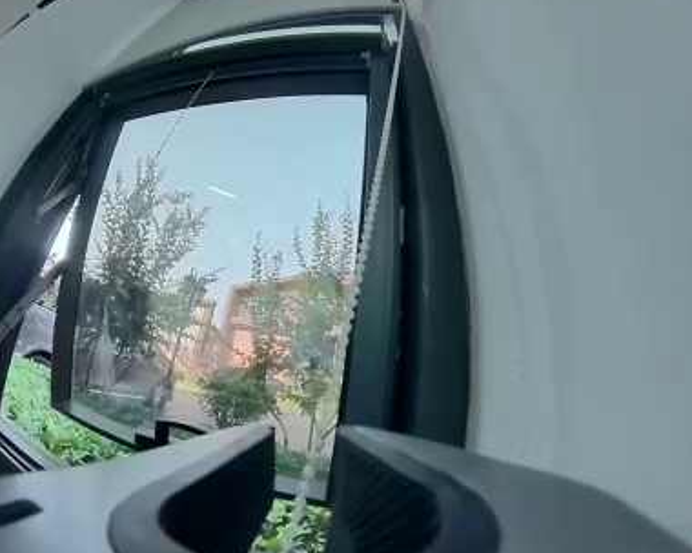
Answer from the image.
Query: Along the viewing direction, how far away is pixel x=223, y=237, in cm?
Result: 46.2 centimetres
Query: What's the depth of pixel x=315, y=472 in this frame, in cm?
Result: 36.9 centimetres
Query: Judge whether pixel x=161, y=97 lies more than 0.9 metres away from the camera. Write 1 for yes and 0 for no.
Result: 0
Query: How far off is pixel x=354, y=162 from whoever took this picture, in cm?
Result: 47.4 centimetres
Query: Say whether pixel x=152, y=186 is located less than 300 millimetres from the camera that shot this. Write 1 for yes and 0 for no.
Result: 0
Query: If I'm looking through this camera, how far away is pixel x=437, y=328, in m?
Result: 0.192 metres
